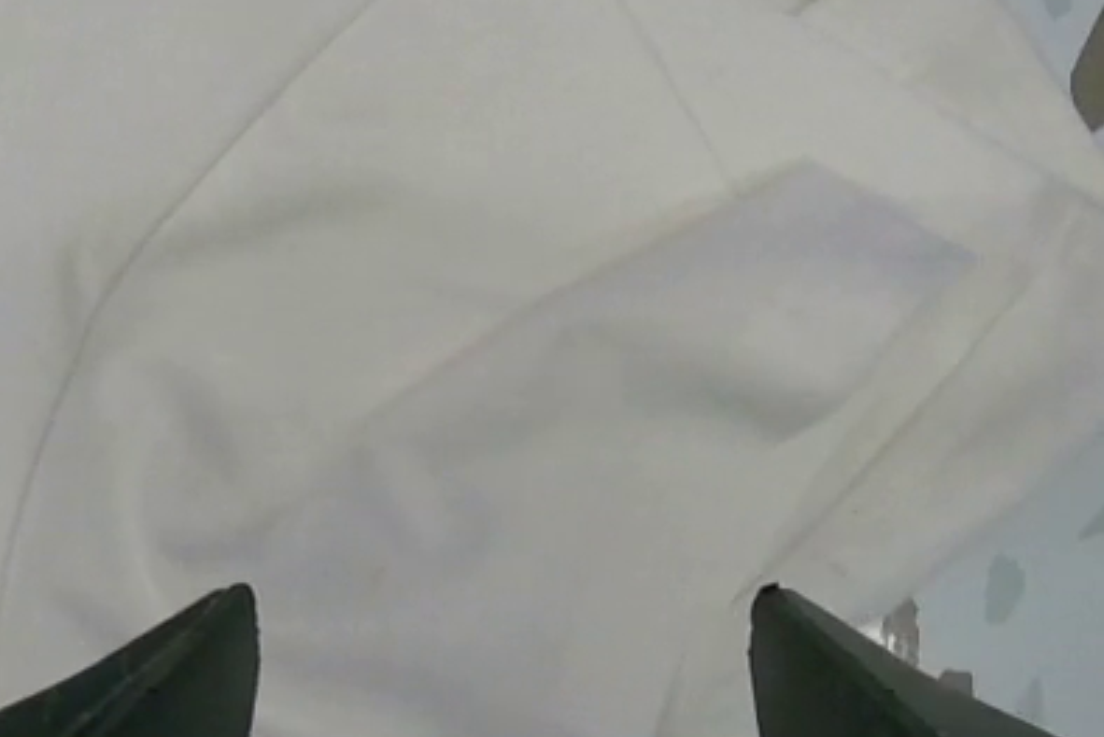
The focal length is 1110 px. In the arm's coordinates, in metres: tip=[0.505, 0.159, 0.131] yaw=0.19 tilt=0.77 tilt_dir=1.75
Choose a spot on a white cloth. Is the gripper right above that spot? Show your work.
White cloth: at (508, 228)
Going straight down, the gripper lands at: (498, 504)
Error right in the picture ≈ 0.002 m
Error up in the picture ≈ 0.064 m
Picture right, in the arm's axes = (cos(yaw), sin(yaw)) = (cos(0.19), sin(0.19)) = (0.982, 0.189)
Picture up, in the arm's axes = (-sin(yaw), cos(yaw)) = (-0.189, 0.982)
Move = error right × picture right + error up × picture up = 0.002 × (0.982, 0.189) + 0.064 × (-0.189, 0.982) = (-0.010, 0.063) m
Target = tip + move = (0.505, 0.159) + (-0.010, 0.063) = (0.495, 0.222) m
Distance to move = √((-0.010)² + 0.063²) = 0.064 m
Lined up (within 0.02 m)? 0.064 ≥ 0.02, so no
